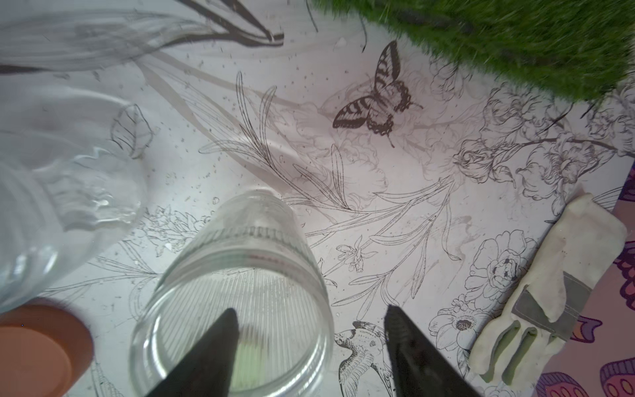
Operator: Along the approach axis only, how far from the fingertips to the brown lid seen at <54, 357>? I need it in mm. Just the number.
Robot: 46
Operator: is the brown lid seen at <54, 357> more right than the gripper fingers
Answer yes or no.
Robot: no
